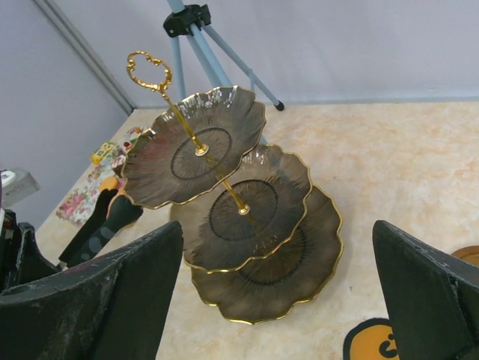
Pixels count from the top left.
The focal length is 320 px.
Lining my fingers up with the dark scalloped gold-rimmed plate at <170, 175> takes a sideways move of 0.120m left.
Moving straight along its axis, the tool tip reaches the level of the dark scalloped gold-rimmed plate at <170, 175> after 0.148m.
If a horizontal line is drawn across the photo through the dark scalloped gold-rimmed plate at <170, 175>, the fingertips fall below it.
